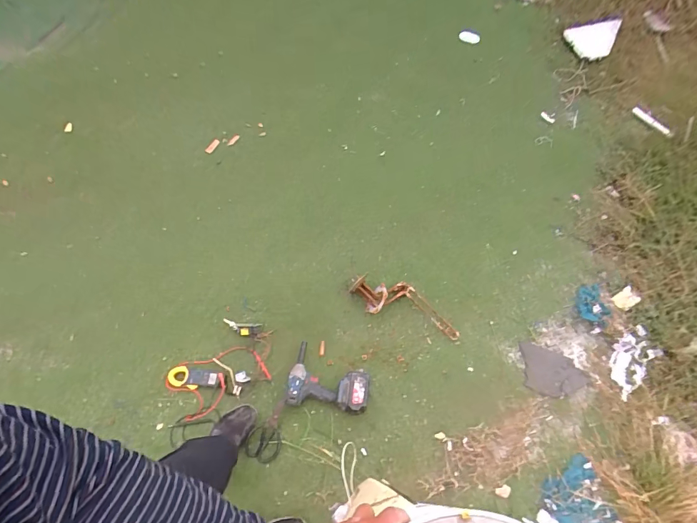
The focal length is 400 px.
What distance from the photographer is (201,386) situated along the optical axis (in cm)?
132.2

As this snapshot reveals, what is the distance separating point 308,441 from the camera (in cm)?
123.9

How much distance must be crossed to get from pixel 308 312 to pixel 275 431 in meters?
0.420

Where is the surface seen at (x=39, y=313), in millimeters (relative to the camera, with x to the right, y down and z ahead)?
(-1192, 200, 1533)

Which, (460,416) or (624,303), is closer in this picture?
(460,416)

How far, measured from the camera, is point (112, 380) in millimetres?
1337

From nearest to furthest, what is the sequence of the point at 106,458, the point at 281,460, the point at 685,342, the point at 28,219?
1. the point at 106,458
2. the point at 281,460
3. the point at 685,342
4. the point at 28,219

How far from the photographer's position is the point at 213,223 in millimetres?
1723

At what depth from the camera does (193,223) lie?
68.42 inches

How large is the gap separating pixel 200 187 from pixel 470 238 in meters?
1.249

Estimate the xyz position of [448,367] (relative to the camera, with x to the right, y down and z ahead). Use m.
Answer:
(0.350, 0.370, 1.387)

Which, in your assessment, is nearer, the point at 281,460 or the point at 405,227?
the point at 281,460

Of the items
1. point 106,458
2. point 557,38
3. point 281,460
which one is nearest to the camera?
point 106,458

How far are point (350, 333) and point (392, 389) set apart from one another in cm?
24.3

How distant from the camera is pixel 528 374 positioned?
1.413 metres

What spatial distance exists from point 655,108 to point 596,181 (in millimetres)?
688

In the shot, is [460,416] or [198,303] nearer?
[460,416]

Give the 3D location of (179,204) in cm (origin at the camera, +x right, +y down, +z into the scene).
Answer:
(-78.5, -26.4, 184.5)

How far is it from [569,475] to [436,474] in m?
0.408

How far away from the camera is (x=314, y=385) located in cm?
129.4

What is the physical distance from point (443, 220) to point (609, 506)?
1095mm

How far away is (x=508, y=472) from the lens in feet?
4.082

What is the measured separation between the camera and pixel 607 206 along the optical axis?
1.775m
